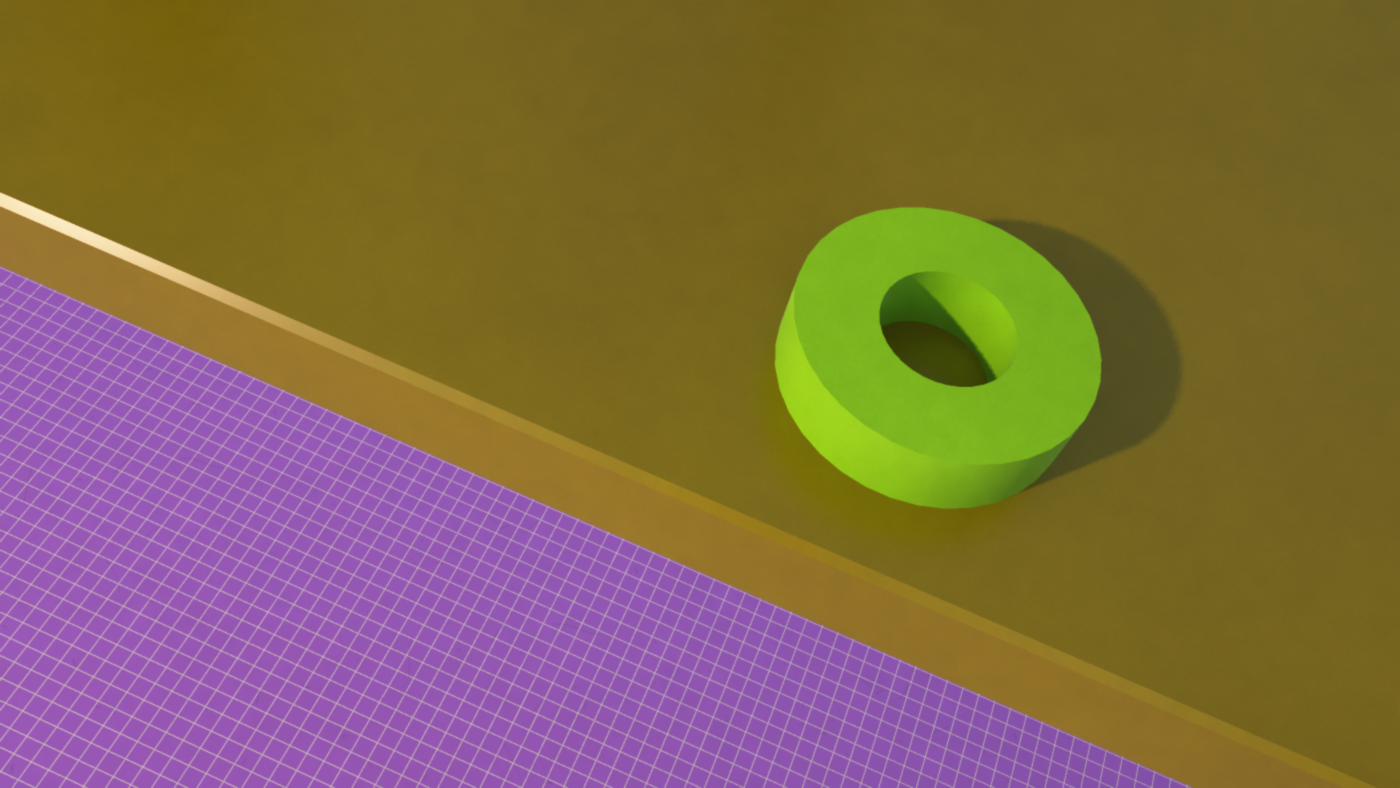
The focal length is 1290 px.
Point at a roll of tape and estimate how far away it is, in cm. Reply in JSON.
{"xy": [911, 412], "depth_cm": 27.2}
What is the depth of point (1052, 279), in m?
0.30
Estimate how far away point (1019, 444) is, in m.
0.27
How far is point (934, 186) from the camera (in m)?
0.34
